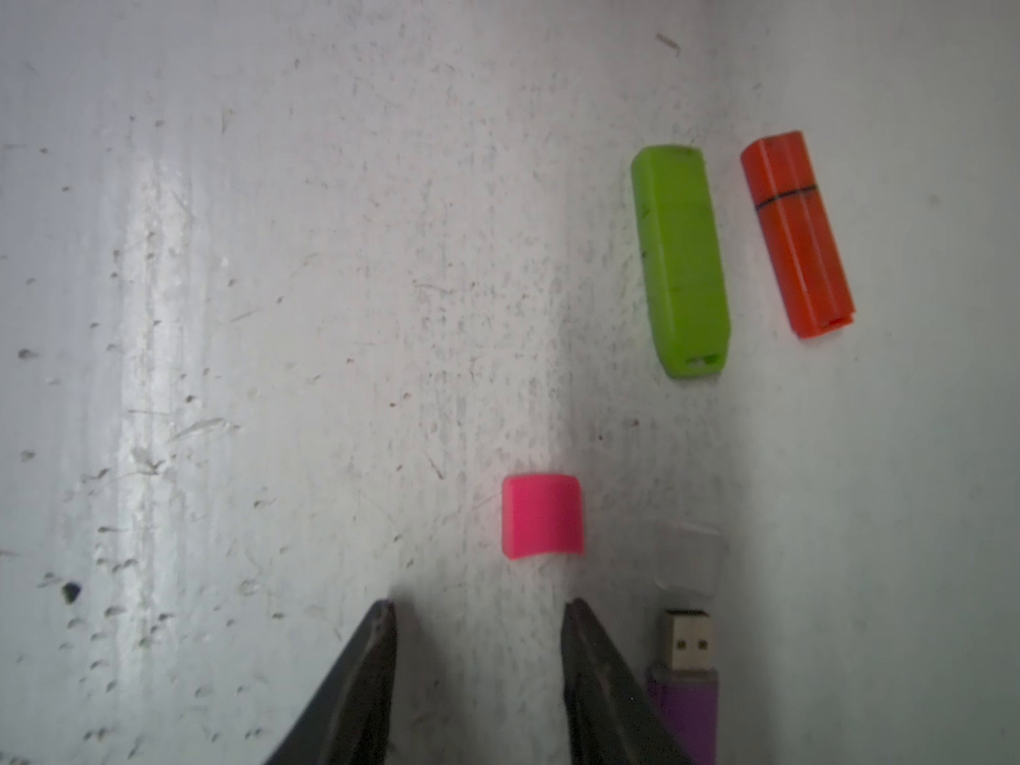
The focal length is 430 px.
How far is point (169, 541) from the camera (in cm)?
9.1
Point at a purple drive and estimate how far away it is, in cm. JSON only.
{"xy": [683, 702], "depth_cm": 10.5}
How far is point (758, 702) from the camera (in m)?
0.12
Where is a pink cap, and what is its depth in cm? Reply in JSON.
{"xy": [542, 515], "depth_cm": 10.1}
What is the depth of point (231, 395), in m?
0.10
